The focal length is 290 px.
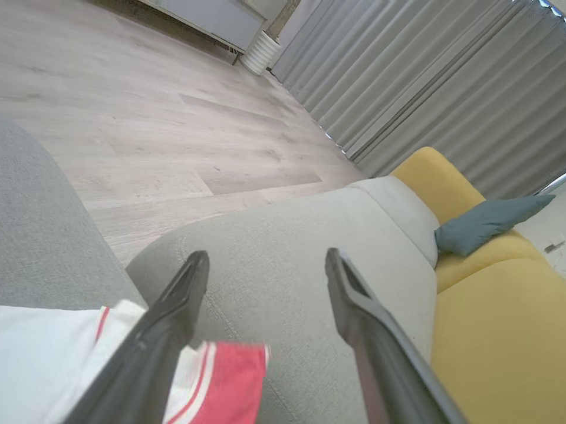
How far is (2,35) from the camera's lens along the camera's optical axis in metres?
1.007

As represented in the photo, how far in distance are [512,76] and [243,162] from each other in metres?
2.753

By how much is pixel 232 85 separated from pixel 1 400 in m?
2.509

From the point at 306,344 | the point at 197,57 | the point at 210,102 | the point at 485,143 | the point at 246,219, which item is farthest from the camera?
the point at 485,143

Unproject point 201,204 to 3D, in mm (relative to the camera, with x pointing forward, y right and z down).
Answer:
(1097, -311, -28)

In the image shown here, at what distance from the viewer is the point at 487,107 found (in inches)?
114.00

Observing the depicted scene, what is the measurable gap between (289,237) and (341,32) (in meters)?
3.553

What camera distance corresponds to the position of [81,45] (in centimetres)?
131.4

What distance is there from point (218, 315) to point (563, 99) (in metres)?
3.532

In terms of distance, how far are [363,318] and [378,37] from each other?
381.9cm

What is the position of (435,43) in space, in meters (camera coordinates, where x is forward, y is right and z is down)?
(3.029, 1.480, -1.645)

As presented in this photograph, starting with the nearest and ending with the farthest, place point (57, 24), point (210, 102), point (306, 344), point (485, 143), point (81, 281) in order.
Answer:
point (81, 281) < point (306, 344) < point (57, 24) < point (210, 102) < point (485, 143)

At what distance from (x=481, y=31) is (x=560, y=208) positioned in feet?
5.982

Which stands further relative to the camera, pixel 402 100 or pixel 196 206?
pixel 402 100

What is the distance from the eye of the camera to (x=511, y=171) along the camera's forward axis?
2851 mm

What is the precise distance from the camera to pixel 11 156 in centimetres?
32.2

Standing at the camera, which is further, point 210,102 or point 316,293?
point 210,102

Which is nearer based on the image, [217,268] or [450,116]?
[217,268]

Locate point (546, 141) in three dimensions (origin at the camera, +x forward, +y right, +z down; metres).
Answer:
(2.712, 2.335, -0.628)

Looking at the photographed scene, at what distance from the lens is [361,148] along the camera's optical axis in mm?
3420

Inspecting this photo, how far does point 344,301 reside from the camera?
0.281ft

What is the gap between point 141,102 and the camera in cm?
131.0

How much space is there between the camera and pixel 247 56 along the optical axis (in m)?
3.045
